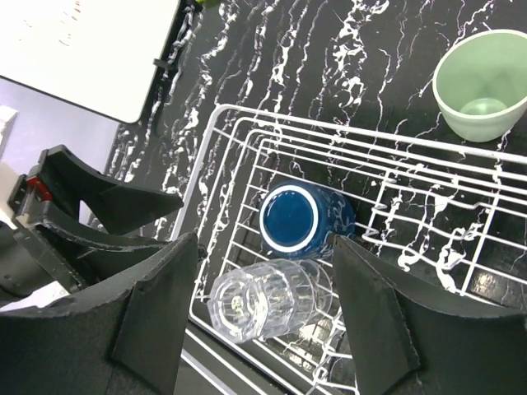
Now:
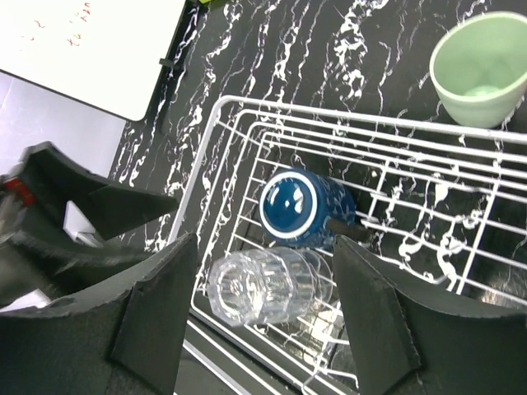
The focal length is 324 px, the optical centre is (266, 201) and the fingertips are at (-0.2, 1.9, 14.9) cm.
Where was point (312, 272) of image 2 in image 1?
[312, 283]
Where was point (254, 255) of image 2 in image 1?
[255, 271]
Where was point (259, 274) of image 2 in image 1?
[261, 290]
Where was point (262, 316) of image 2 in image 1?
[263, 333]
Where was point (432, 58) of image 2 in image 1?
[435, 71]
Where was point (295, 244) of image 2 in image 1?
[295, 258]
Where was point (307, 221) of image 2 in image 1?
[308, 236]
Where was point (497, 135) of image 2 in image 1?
[499, 156]
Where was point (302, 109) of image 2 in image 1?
[300, 121]
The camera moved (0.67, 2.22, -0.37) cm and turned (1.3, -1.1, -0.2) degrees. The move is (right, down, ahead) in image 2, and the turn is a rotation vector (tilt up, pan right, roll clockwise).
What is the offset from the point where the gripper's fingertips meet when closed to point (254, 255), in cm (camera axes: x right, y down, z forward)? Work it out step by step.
Match in image 1: (255, 271)
Lens distortion: small
Without the rotation = (255, 271) rotated by (-1.3, 1.1, 0.2) degrees = (261, 279)
Disparity in y = 279 - 255 = 24 px
Pixels from centre = 279 - 201 = 78 px
Depth = (focal length * move down - pixels from centre * move ahead) / disparity = (324 * 2.22 - 78 * (-0.37)) / 24 = (719.28 - (-28.86)) / 24 = 748.14 / 24 = 31.2 cm
Right of the camera = (x - centre x) * depth / focal length = (254 - 266) * 31.2 / 324 = -1.2 cm
Down from the camera = (y - centre y) * depth / focal length = (255 - 201) * 31.2 / 324 = 5.2 cm
Offset = (right, down, depth) - fingertips = (-1.2, 5.2, 31.2) - (-0.2, 1.9, 14.9) = (-1.0, 3.3, 16.3) cm
If I closed now, would that point be between the fingertips? no
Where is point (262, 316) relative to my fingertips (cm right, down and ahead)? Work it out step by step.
Match in image 1: (263, 333)
Lens distortion: small
Without the rotation = (263, 333) rotated by (-1.3, 1.1, 0.2) degrees = (269, 342)
Disparity in y = 342 - 316 = 26 px
Pixels from centre = 342 - 201 = 141 px
Depth = (focal length * move down - pixels from centre * move ahead) / disparity = (324 * 2.22 - 141 * (-0.37)) / 26 = (719.28 - (-52.17)) / 26 = 771.45 / 26 = 29.7 cm
Right of the camera = (x - centre x) * depth / focal length = (262 - 266) * 29.7 / 324 = -0.4 cm
Down from the camera = (y - centre y) * depth / focal length = (316 - 201) * 29.7 / 324 = 10.5 cm
Offset = (right, down, depth) - fingertips = (-0.4, 10.5, 29.7) - (-0.2, 1.9, 14.9) = (-0.2, 8.6, 14.8) cm
If I closed now, would that point be between the fingertips? no
